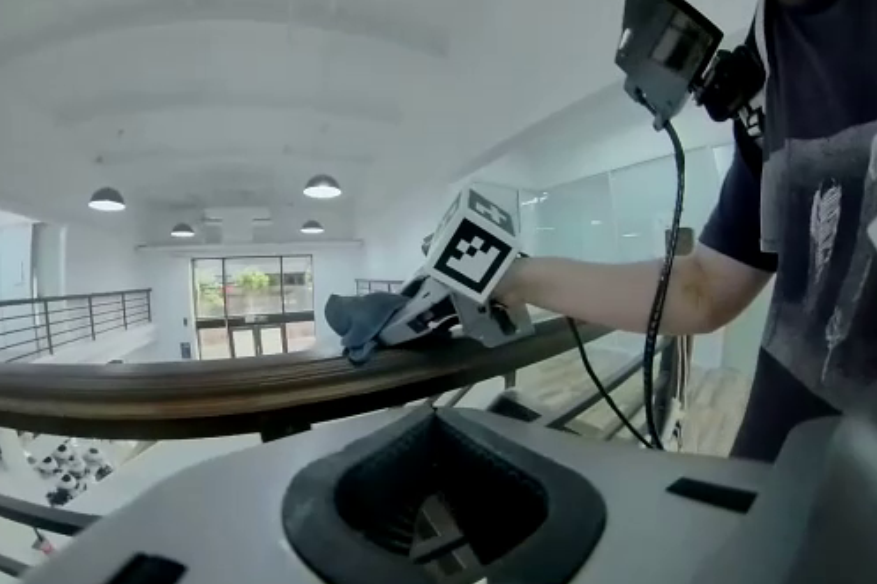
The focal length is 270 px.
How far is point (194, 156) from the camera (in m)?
3.007
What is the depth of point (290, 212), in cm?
531.8
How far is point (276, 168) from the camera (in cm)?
392.3
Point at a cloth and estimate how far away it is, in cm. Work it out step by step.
Position in the image: (369, 316)
Edges: (332, 295), (380, 329)
Span in the image = √((380 − 332)² + (329 − 295)²) = 59 px
Physical span ≈ 7.2 cm
Distance = focal length × physical span ÷ span in the image = 270 × 7.2 ÷ 59 = 32.9 cm
